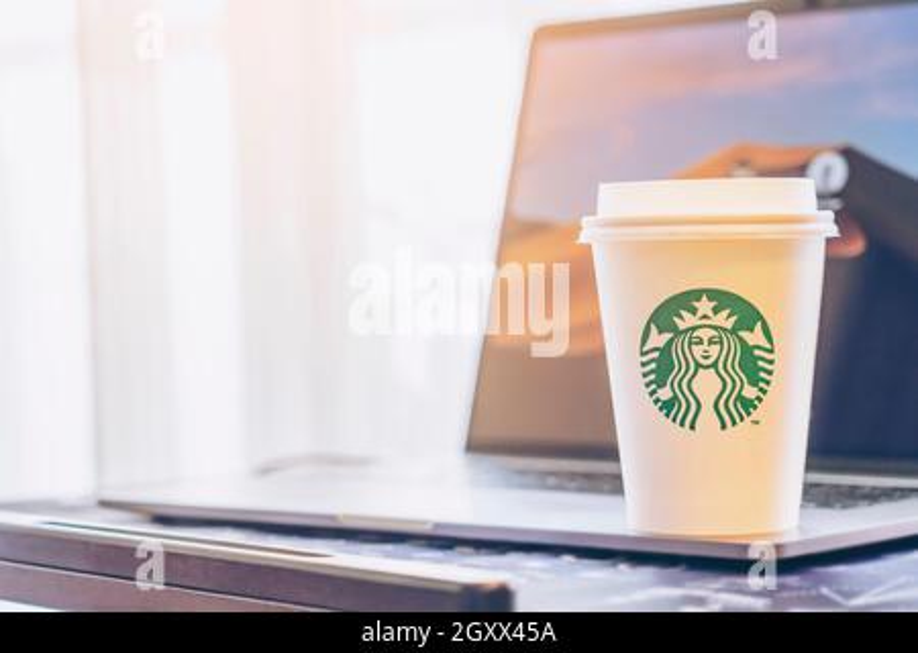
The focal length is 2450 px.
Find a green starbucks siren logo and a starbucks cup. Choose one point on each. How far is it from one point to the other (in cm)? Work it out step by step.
Green starbucks siren logo: at (706, 358), depth ≈ 86.2 cm
Starbucks cup: at (712, 345), depth ≈ 86.2 cm
Difference in the image plane ≈ 0.5 cm
Depth difference = 86.2 - 86.2 = 0.0 cm
Distance = sqrt(difference in the image plane^2 + depth difference^2) = sqrt(0.5^2 + 0.0^2) = 0.5 cm
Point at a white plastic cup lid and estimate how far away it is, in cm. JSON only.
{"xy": [710, 209], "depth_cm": 86.6}
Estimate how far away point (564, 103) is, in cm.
122.9
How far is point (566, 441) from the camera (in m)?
1.166
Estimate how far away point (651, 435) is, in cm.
87.8
